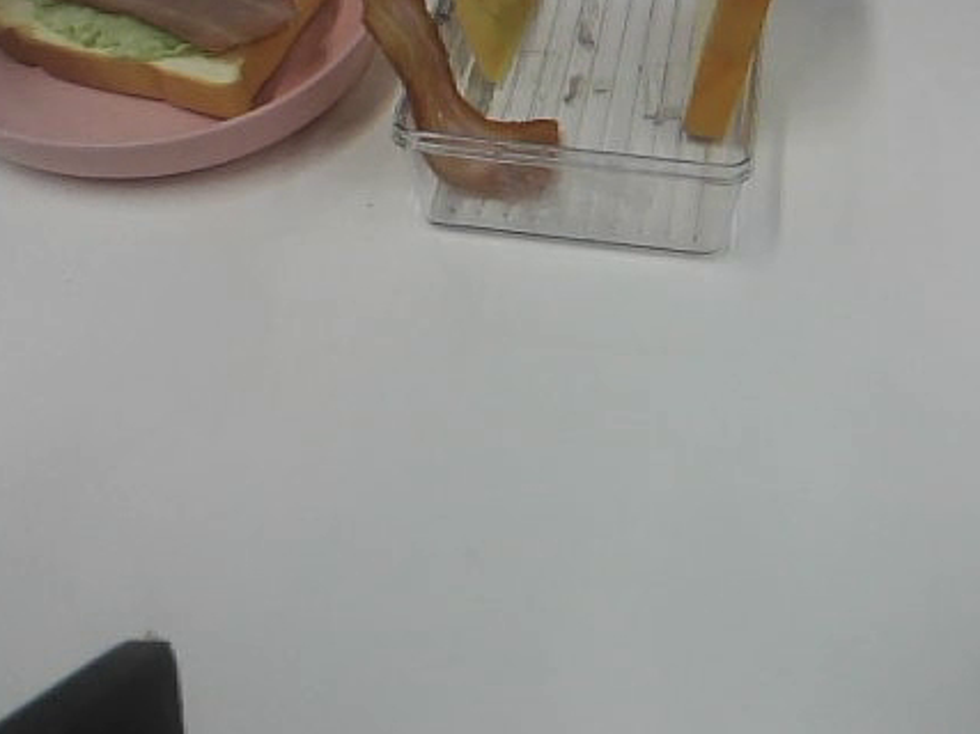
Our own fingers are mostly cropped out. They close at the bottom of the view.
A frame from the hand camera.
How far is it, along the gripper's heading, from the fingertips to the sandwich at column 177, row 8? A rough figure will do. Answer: about 40 cm
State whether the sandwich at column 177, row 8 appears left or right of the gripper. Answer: left
